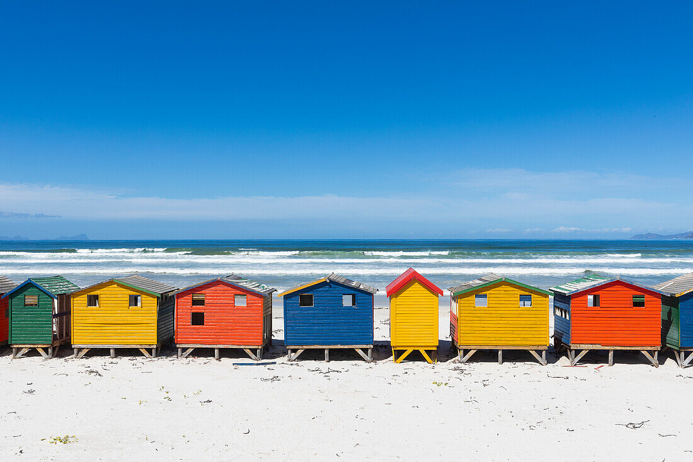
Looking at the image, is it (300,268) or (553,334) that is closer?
(553,334)

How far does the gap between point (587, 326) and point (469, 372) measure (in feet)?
15.3

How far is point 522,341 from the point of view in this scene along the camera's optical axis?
49.5ft

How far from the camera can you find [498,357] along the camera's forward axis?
609 inches

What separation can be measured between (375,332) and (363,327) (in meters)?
5.03

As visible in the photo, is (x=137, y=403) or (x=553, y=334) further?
(x=553, y=334)

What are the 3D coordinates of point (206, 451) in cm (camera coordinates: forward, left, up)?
(896, 302, -477)

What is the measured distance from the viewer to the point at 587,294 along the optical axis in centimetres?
1474

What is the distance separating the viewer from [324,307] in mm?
15195

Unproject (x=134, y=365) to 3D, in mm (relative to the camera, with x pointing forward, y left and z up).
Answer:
(14969, 7662, -4850)

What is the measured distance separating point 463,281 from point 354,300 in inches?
873

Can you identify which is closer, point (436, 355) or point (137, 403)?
point (137, 403)

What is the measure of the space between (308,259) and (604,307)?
47.6 meters

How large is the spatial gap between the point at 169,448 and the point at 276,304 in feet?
58.5

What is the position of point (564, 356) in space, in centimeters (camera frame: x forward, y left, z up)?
(1611, -847, -488)

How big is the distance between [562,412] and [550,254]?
64.2 meters

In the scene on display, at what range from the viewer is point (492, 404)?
11586mm

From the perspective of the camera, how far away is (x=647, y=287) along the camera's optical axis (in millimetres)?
14812

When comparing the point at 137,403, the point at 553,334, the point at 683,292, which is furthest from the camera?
the point at 553,334

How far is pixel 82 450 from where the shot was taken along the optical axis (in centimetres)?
892

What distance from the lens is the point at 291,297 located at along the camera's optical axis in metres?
15.2

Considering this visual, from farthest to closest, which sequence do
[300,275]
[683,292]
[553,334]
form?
[300,275] → [553,334] → [683,292]

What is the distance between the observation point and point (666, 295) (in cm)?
1473
